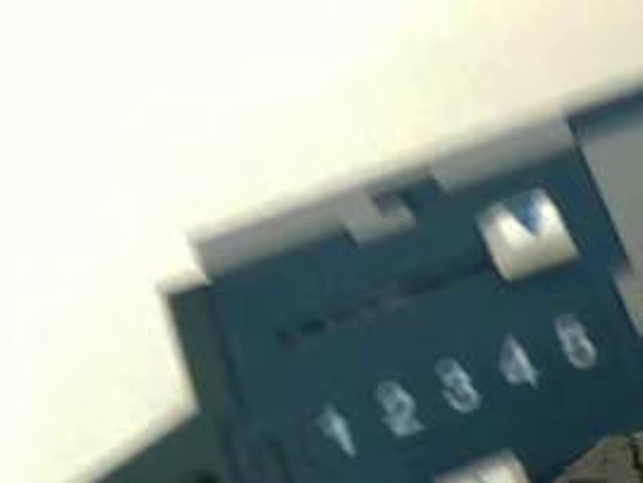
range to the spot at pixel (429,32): 38.5cm
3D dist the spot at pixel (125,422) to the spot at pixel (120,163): 9.3cm
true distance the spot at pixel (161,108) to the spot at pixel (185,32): 3.2cm
